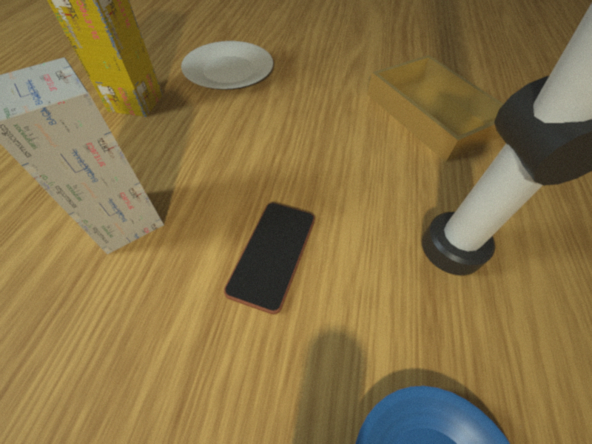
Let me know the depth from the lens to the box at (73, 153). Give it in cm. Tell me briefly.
27.3 cm from the camera.

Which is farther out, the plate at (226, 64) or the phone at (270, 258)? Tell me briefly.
I'd go with the plate.

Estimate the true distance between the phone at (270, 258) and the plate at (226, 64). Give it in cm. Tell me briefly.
Best guess: 45.4 cm.

